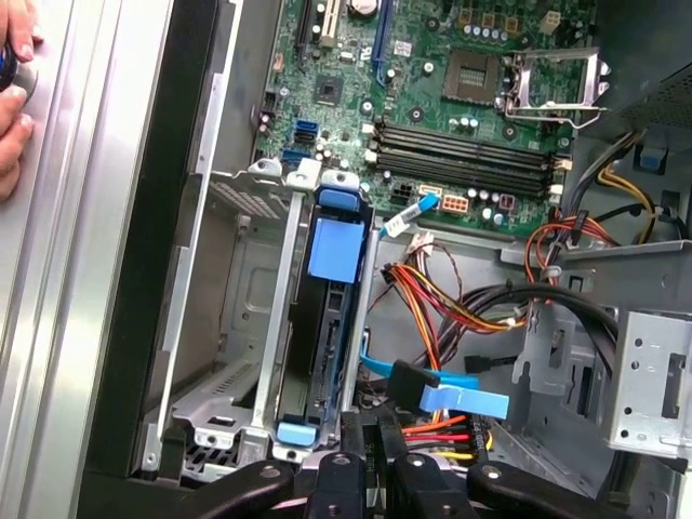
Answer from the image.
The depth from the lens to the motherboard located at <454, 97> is 333 millimeters.
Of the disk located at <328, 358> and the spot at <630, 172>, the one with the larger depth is the spot at <630, 172>.
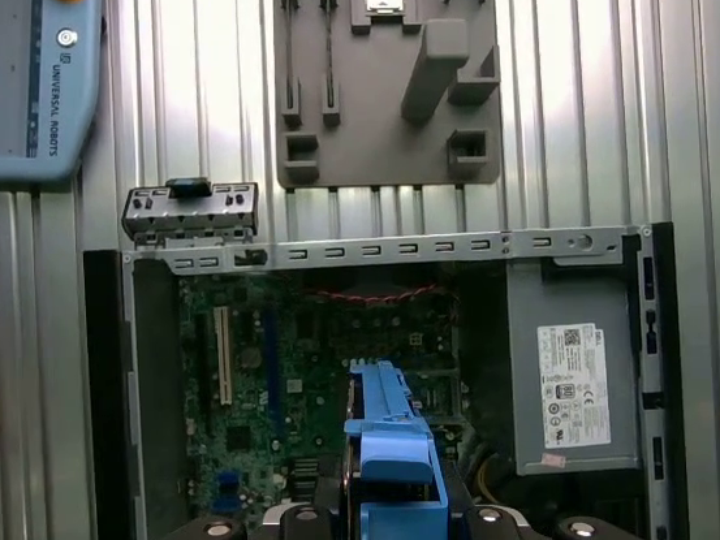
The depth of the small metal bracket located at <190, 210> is 347 millimeters.
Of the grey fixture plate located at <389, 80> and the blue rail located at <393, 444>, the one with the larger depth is the grey fixture plate.
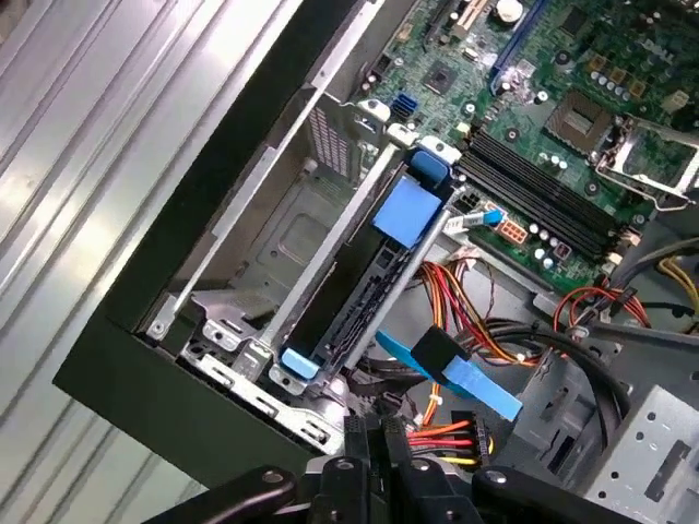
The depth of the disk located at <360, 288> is 195 millimeters.
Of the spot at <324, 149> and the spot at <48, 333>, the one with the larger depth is the spot at <48, 333>.
